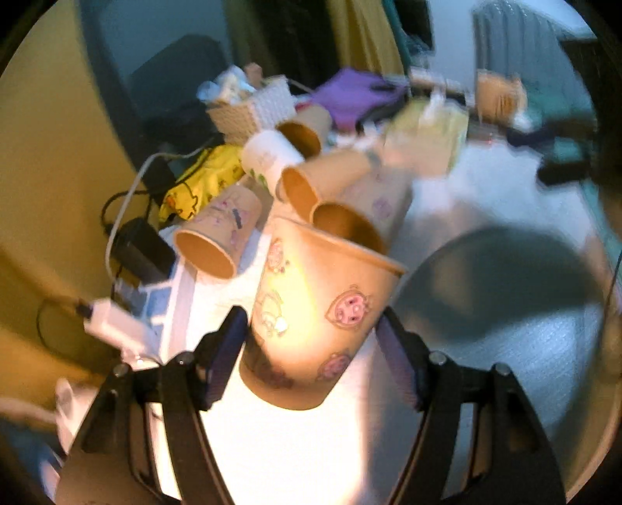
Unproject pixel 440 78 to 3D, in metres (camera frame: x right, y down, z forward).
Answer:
(0.260, -0.348, 0.324)

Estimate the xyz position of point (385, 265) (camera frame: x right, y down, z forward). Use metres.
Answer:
(0.029, 0.005, 0.086)

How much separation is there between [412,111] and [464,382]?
32.2 cm

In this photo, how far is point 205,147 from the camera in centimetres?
30.1

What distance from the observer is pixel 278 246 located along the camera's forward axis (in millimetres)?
94

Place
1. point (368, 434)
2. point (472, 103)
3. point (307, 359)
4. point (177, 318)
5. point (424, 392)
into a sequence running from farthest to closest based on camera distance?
point (472, 103), point (177, 318), point (368, 434), point (307, 359), point (424, 392)

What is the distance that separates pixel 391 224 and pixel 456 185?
0.148m

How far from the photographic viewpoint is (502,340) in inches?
5.24

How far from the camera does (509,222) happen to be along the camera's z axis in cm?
19.3

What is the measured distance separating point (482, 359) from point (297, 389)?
14.1 centimetres

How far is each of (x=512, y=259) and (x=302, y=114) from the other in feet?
1.010

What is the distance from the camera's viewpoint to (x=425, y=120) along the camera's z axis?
0.773ft

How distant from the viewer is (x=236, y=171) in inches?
11.04

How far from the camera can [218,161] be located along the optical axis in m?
0.265

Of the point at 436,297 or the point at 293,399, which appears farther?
the point at 436,297

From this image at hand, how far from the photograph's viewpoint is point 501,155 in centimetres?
26.1

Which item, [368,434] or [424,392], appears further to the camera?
[368,434]

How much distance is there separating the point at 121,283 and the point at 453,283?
12.08 inches

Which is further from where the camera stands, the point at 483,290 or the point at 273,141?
the point at 273,141

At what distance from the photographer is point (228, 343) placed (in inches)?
3.48

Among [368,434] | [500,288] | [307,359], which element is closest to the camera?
[307,359]

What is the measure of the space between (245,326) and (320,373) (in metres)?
0.043

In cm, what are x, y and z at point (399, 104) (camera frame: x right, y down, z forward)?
(15.8, -25.9, 33.5)
